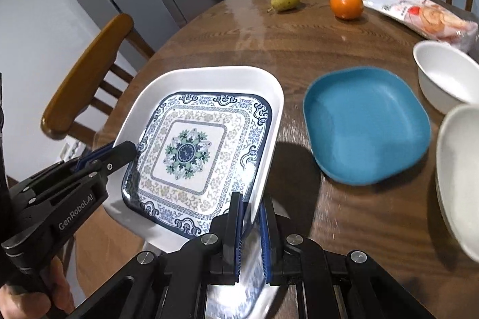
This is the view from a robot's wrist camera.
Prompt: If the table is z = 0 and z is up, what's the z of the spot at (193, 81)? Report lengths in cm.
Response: 8.2

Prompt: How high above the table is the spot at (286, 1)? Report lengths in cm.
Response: 2.9

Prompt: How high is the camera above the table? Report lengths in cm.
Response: 19.3

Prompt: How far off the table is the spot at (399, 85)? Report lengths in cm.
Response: 2.2

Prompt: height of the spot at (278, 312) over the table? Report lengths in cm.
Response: 0.0

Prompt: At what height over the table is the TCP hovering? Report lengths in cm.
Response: 6.9

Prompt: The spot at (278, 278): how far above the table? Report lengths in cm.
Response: 11.0

